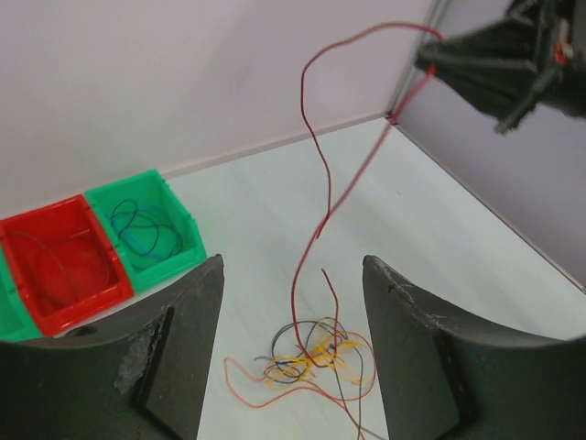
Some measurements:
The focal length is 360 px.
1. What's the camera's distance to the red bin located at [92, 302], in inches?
19.4 inches or so.
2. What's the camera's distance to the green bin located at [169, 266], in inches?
21.7 inches or so.
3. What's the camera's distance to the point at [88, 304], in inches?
19.3 inches or so.
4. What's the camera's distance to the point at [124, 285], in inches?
20.2 inches or so.
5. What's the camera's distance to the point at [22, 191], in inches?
23.3 inches or so.
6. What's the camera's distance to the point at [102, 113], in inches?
22.5 inches or so.
